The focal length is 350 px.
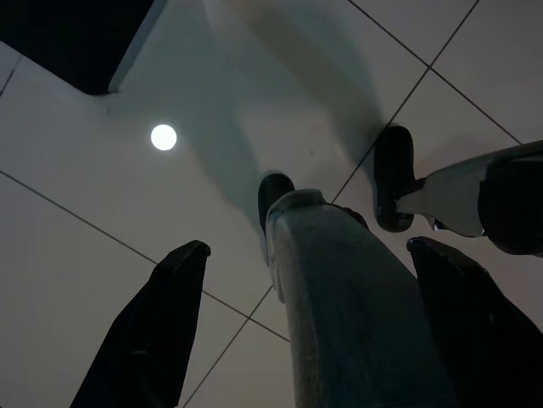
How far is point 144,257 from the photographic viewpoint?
0.612 m

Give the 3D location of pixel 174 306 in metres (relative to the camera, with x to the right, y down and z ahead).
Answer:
(-0.024, 0.025, 0.083)

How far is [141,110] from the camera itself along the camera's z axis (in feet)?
1.882

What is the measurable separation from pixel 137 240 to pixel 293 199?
1.300 feet

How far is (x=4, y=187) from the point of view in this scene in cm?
58.1

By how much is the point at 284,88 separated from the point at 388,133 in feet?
0.637

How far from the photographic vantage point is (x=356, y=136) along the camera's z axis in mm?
608

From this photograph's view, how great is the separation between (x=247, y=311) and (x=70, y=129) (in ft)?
1.441

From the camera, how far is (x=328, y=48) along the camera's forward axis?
58.0 centimetres

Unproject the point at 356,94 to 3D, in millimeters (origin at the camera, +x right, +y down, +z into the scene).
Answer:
(143, -186, 597)

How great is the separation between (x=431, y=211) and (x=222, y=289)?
37.9 cm

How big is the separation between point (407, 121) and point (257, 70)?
11.10 inches

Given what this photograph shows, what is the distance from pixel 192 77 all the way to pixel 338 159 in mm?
286

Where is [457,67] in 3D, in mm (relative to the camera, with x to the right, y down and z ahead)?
(325, -239, 609)

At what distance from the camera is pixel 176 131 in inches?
22.97

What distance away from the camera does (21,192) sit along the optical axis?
582 mm

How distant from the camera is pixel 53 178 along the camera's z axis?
1.908 ft

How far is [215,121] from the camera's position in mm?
585
